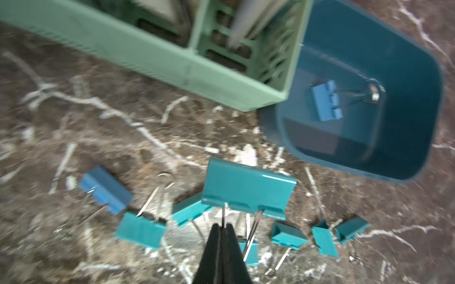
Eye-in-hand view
Query: Length of the blue clip at <98, 182> (longest side) in inches? Round it.
Result: Somewhere around 2 inches.
Query: How far is the blue clip at <98, 182> from me, looking through this camera in inches? Round it.
Result: Maybe 7 inches.
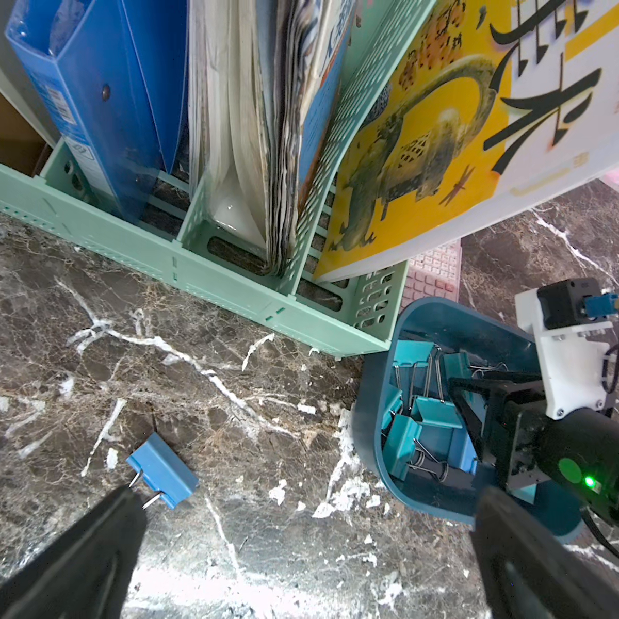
Query: How far is the green organizer from me, looking through this camera in inches? Round it.
Result: Maybe 10 inches.
